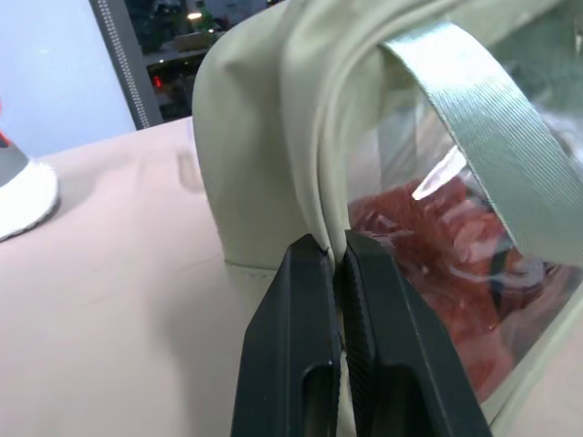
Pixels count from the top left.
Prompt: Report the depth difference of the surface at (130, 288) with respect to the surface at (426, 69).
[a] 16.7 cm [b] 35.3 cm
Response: [a]

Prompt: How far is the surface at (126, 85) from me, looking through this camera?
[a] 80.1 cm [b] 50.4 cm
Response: [a]

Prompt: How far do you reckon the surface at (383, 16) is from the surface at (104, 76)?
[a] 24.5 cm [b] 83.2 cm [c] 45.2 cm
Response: [b]

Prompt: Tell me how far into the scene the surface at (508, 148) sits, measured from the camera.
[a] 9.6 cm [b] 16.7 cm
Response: [a]

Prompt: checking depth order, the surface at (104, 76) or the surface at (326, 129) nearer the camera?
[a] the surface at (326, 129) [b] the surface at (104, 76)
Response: [a]

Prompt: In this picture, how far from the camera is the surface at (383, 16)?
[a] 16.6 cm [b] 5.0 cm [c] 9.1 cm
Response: [c]

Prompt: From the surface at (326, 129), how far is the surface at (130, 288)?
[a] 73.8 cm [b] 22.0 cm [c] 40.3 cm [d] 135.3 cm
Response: [b]

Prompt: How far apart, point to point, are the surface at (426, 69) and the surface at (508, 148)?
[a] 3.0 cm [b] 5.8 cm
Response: [a]

